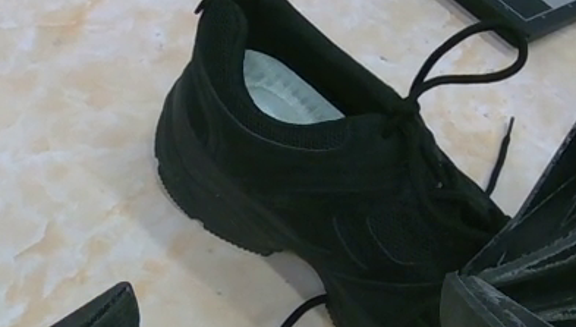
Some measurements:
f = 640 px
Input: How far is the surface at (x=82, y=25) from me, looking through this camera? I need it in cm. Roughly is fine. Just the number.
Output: 44
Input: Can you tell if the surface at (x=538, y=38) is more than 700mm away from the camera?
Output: nope
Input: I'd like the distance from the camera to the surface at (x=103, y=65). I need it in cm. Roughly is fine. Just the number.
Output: 42
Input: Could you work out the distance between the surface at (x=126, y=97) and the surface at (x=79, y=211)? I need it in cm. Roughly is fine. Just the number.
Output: 9
